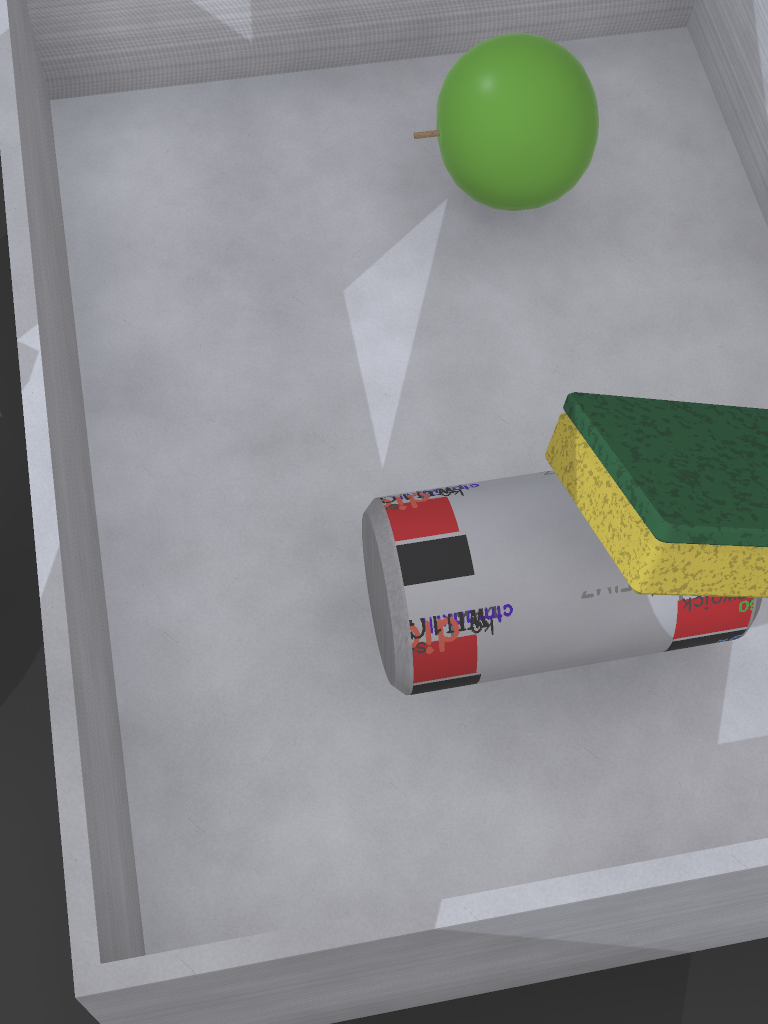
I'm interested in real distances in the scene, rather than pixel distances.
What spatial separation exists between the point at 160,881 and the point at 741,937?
185 millimetres

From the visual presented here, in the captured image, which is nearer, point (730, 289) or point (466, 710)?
point (466, 710)

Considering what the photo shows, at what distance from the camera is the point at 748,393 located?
549 millimetres

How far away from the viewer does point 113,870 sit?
38.7 centimetres

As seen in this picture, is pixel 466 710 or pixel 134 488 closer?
pixel 466 710

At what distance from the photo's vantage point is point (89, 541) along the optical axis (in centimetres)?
47.0

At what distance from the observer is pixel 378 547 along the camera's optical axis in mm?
443

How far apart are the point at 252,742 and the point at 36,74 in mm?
277

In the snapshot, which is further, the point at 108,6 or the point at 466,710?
the point at 108,6

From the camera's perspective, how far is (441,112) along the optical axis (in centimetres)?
55.5

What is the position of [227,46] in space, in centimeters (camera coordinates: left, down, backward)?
(6.7, -19.8, -60.0)

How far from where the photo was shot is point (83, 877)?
1.107ft

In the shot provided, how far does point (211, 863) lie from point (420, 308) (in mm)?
233

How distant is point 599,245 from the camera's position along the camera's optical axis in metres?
0.581

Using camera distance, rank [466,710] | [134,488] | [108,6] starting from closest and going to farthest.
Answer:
[466,710] < [134,488] < [108,6]

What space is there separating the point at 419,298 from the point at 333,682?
0.548 feet

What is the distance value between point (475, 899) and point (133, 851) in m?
0.157

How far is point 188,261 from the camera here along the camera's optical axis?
569 mm

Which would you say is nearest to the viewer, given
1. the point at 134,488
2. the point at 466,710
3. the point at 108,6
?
the point at 466,710

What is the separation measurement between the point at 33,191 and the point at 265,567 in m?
0.151

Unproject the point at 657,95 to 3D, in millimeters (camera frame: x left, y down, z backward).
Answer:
(-121, -184, -621)

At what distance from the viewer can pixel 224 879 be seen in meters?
0.454

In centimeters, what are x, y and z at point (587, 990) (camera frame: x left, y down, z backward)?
(-6.4, 15.1, -44.5)
